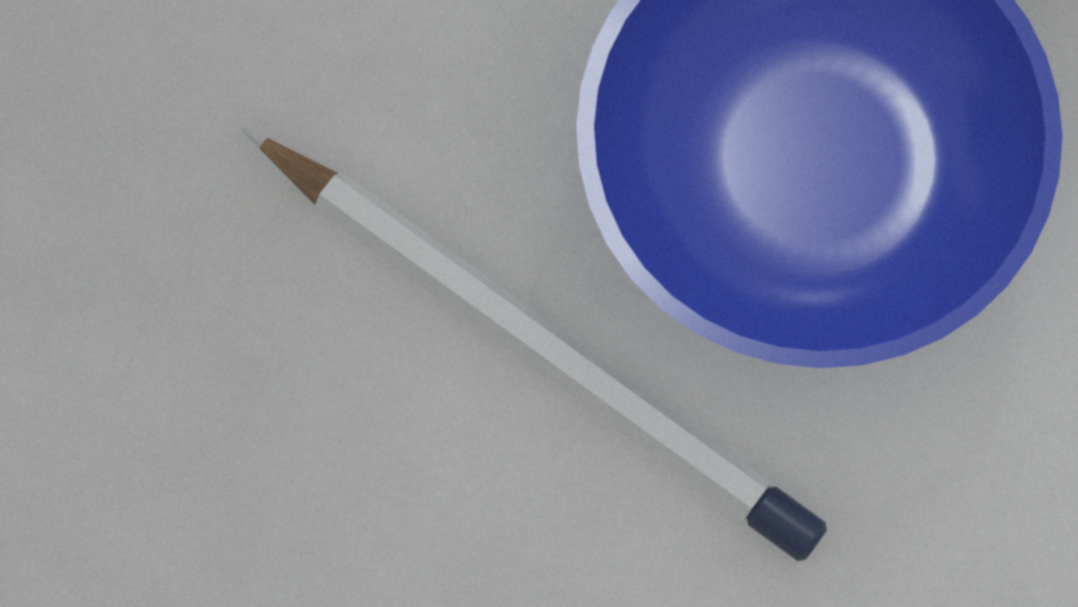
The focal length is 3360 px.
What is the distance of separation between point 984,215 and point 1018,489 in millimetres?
49

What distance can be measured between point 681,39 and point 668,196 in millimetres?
29

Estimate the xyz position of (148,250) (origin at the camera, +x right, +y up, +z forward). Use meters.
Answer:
(-0.070, 0.009, 0.605)

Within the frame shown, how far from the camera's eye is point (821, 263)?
23.62 inches

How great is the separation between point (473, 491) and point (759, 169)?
0.255ft

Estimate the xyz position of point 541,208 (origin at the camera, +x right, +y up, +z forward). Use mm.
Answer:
(0, 17, 607)

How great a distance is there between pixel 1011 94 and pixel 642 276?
7.5cm

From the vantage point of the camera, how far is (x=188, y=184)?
23.93 inches

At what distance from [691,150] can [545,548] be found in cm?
7.6

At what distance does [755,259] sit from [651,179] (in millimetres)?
24

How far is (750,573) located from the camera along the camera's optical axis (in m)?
0.59

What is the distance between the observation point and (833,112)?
60.7cm

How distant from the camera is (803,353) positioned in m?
0.58

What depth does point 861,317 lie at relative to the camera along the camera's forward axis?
0.59 m

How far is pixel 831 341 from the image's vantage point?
586 mm

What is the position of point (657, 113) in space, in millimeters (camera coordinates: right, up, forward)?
(21, 34, 604)

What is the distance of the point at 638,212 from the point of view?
595 millimetres

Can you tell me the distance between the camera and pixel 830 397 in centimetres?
59.8
